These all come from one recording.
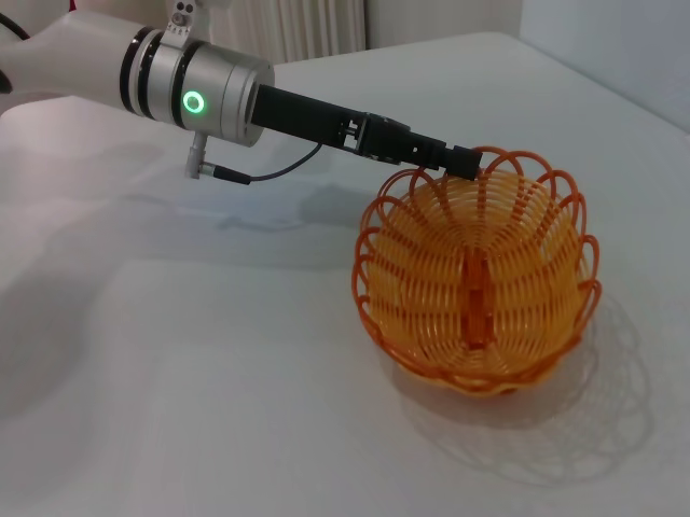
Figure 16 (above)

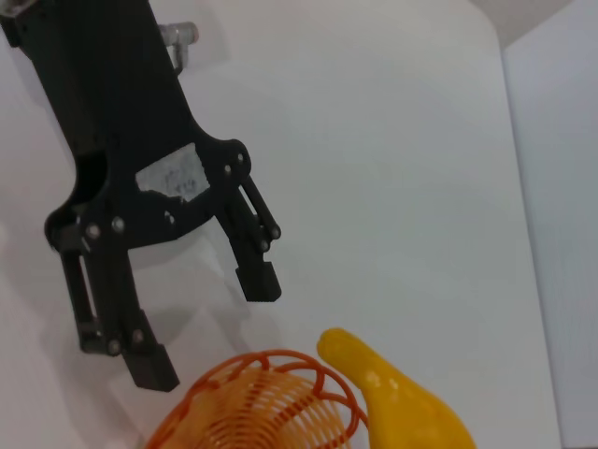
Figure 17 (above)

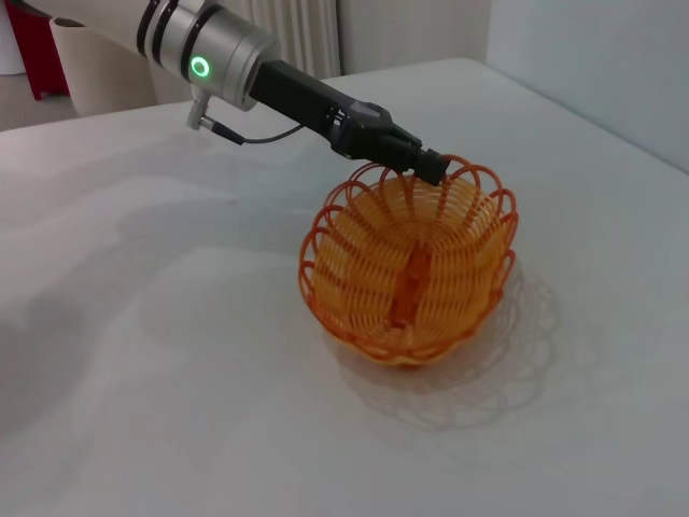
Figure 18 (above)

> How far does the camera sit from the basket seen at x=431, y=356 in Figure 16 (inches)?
Roughly 13.4 inches.
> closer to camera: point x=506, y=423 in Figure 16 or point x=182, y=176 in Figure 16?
That's point x=506, y=423 in Figure 16.
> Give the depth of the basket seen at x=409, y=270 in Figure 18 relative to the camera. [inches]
Depth: 16.5 inches.
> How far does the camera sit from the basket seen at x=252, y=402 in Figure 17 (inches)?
About 10.4 inches.
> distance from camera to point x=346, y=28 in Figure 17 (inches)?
Its depth is about 17.4 inches.
